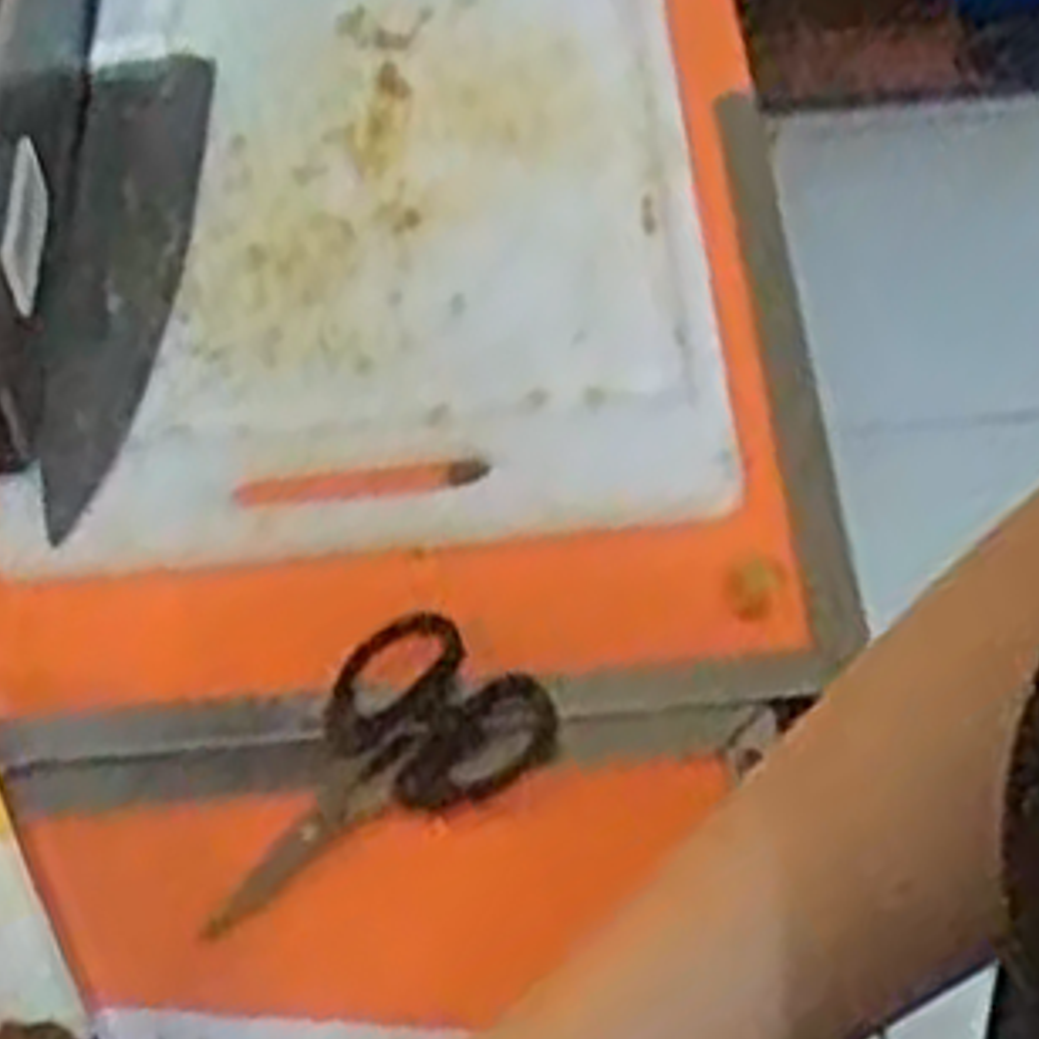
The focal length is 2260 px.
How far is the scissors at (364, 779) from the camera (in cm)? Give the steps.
Edges: (206, 920), (559, 740)
Physical span parallel to the image plane ≈ 11.7 cm
Span in the image = √((559 − 206)² + (920 − 740)²) = 396 px
Distance = focal length × physical span / span in the image = 2260 × 11.7 / 396 = 66.8 cm
